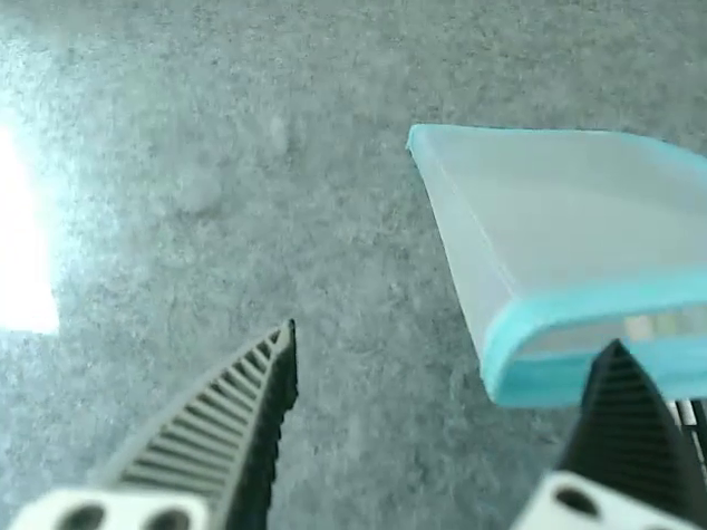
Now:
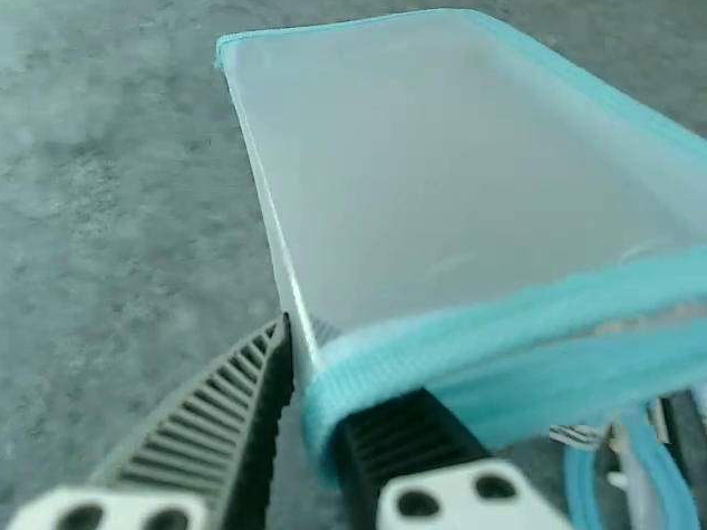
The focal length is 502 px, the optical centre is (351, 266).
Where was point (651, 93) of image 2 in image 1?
[656, 108]
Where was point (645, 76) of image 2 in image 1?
[649, 93]
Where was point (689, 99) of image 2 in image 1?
[692, 109]
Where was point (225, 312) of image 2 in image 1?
[313, 326]
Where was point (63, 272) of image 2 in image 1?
[194, 305]
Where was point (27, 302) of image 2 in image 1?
[173, 328]
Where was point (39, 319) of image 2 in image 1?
[183, 340]
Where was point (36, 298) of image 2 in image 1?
[179, 325]
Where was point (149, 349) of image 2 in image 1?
hidden
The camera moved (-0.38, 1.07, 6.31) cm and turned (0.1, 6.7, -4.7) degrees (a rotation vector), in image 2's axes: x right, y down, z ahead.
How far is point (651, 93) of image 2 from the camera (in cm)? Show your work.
In image 1: (656, 108)
Lens distortion: small
With the camera's turn undone = (656, 108) rotated by (-0.1, -6.7, 4.7) degrees = (591, 140)
Parallax in x = 591 - 651 = -60 px
Pixels from centre = 591 - 351 = 240 px
Depth = (focal length × move right - pixels from centre × move ahead) / parallax = (502 × (-0.38) - 240 × 6.31) / (-60) = (-190.76 - 1514.4) / (-60) = -1705.16 / (-60) = 28.4 cm
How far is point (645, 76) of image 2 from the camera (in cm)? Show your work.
In image 1: (649, 93)
Lens distortion: small
With the camera's turn undone = (649, 93) rotated by (-0.1, -6.7, 4.7) degrees = (586, 126)
Parallax in x = 586 - 645 = -59 px
Pixels from centre = 586 - 351 = 235 px
Depth = (focal length × move right - pixels from centre × move ahead) / parallax = (502 × (-0.38) - 235 × 6.31) / (-59) = (-190.76 - 1482.85) / (-59) = -1673.61 / (-59) = 28.4 cm
